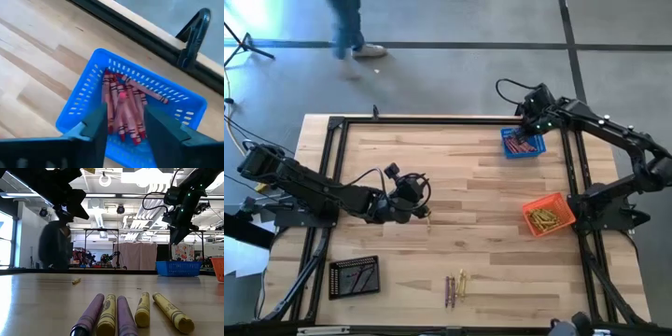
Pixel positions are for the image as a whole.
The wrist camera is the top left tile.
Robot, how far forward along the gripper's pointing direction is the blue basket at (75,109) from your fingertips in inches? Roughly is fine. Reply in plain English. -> 3 inches along the approach axis.
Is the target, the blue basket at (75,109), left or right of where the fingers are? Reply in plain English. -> Going by the photo, left.
